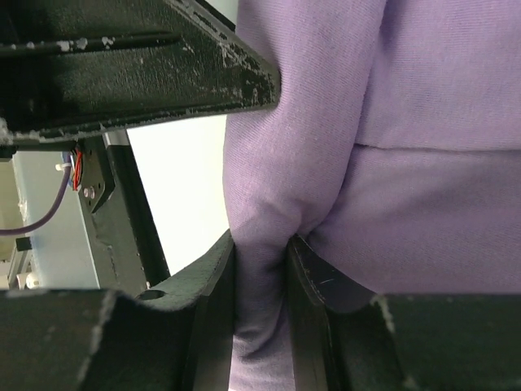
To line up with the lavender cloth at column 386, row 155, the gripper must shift right.
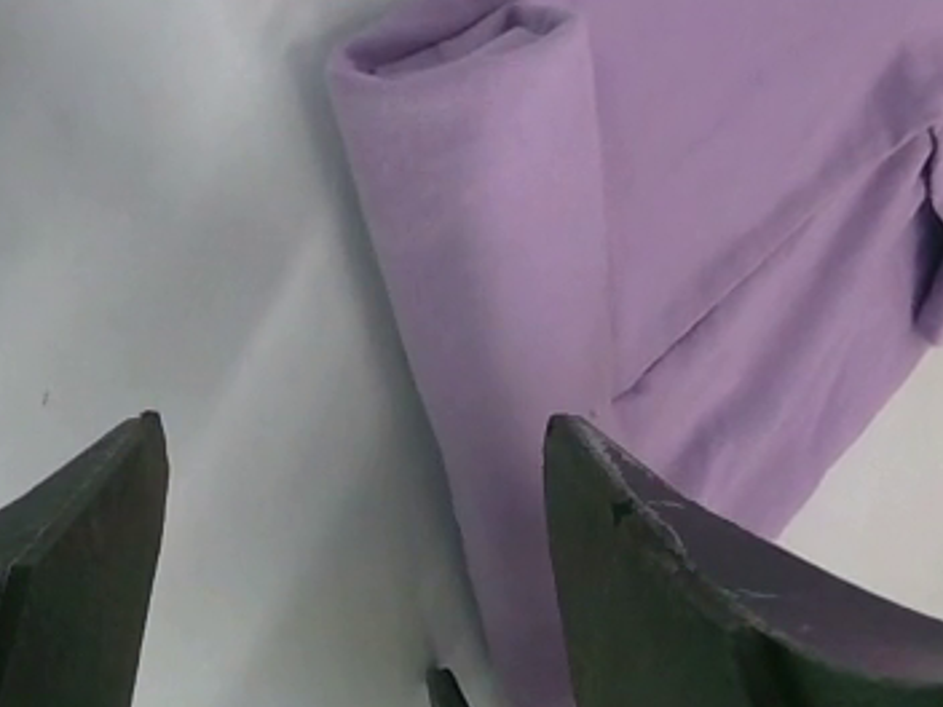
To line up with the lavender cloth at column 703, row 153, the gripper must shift right.
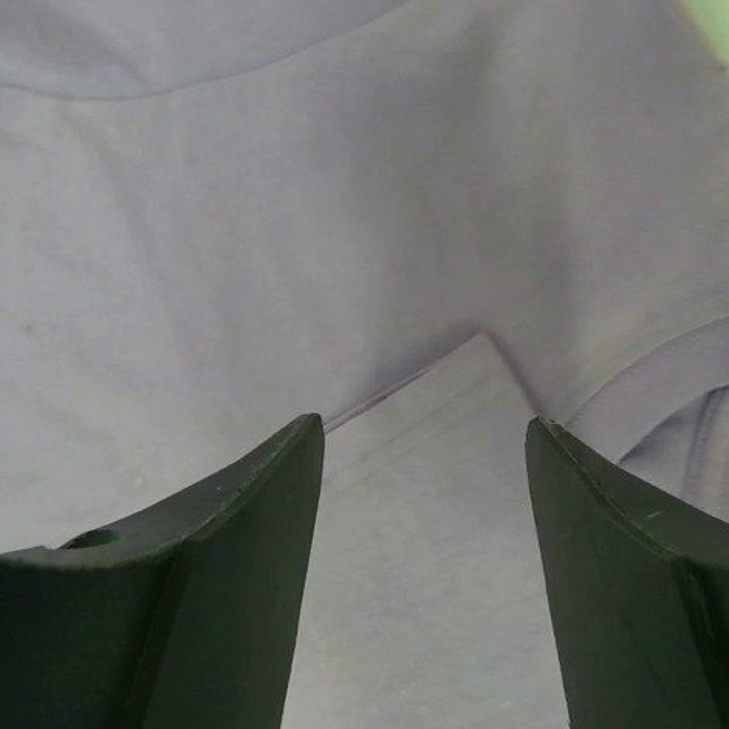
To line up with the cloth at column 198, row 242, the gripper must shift left.
